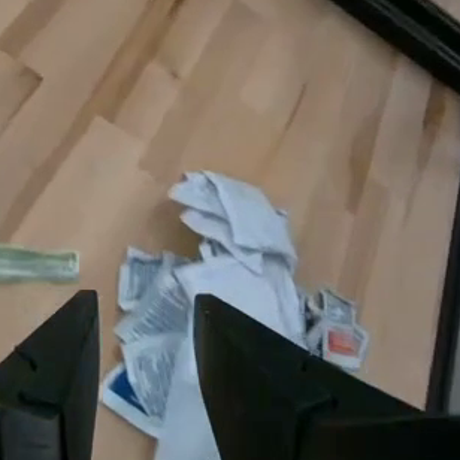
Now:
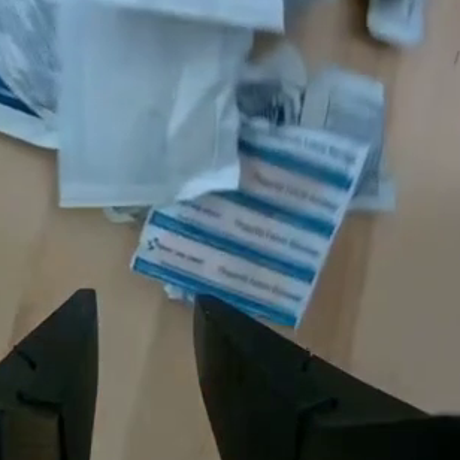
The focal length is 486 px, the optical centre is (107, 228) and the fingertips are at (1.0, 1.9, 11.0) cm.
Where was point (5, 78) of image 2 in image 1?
[137, 393]
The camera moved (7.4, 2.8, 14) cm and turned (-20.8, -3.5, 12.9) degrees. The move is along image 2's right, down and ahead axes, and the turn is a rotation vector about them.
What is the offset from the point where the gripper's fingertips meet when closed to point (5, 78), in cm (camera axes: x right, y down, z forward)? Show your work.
Same point in image 1: (137, 393)
Lens distortion: small
With the camera's turn undone = (137, 393) rotated by (20.8, 3.5, -12.9) degrees = (180, 199)
Disparity in x = 180 - 5 = 175 px
Pixels from centre = 180 - 107 = 73 px
Depth = (focal length × move right - pixels from centre × move ahead) / disparity = (486 × 7.4 - 73 × 14) / 175 = (3596.4 - 1022) / 175 = 2574.4 / 175 = 14.7 cm
Right of the camera = (x - centre x) × depth / focal length = (5 - 107) × 14.7 / 486 = -3.1 cm
Down from the camera = (y - centre y) × depth / focal length = (78 - 228) × 14.7 / 486 = -4.5 cm
From the fingertips = (right, down, depth) - fingertips = (-3.1, -4.5, 14.7) - (1.0, 1.9, 11.0) = (-4.1, -6.4, 3.7) cm
Between the fingers? no
